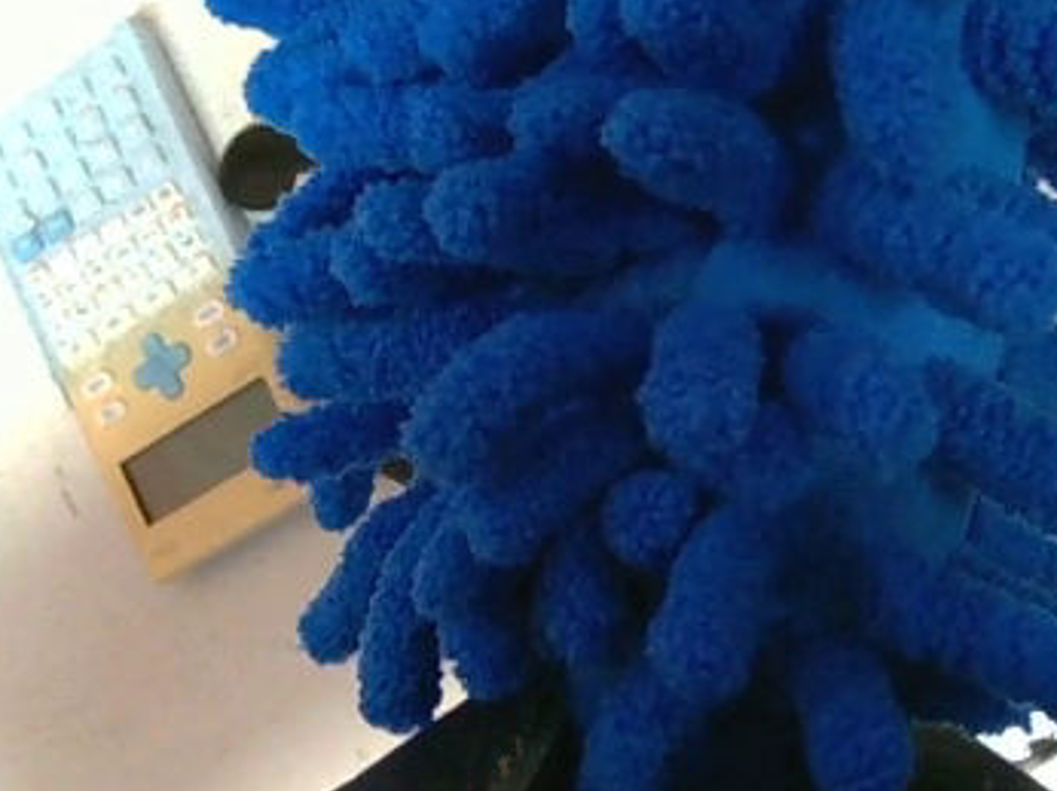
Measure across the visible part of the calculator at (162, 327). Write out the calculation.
True size ≈ 15.7 cm
Edge pixels: (50, 87), (256, 527)
Apparent size = √((256 − 50)² + (527 − 87)²) = 486 px
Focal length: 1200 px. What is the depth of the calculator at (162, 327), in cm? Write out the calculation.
Depth = focal length × true size ÷ apparent size = 1200 × 15.7 ÷ 486 = 38.8 cm
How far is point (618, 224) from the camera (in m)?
0.095
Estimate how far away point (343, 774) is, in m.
0.379
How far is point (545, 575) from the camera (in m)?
0.103
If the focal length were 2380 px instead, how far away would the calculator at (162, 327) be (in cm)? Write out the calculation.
Depth = focal length × true size ÷ apparent size = 2380 × 15.7 ÷ 486 = 76.9 cm
